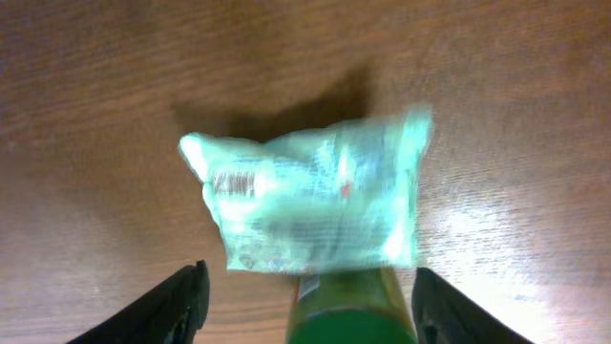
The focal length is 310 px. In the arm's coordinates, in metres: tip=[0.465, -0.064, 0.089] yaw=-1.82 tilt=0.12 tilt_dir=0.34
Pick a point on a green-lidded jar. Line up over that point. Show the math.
Green-lidded jar: pixel (359, 315)
Spot straight below the gripper: (311, 209)
Gap right in the picture ≈ 0.022 m
Gap up in the picture ≈ -0.033 m
Picture right, in the arm's axes = (cos(yaw), sin(yaw)) = (cos(-1.82), sin(-1.82)) = (-0.247, -0.969)
Picture up, in the arm's axes = (-sin(yaw), cos(yaw)) = (0.969, -0.247)
Move = gap right * picture right + gap up * picture up = 0.022 * (-0.247, -0.969) + (-0.033) * (0.969, -0.247) = (-0.037, -0.013) m
New position = tip + move = (0.465, -0.064) + (-0.037, -0.013) = (0.428, -0.077) m
Length of the move = sqrt((-0.037)^2 + (-0.013)^2) = 0.039 m
Lined up already (within 0.02 m)? 0.039 >= 0.02, so no
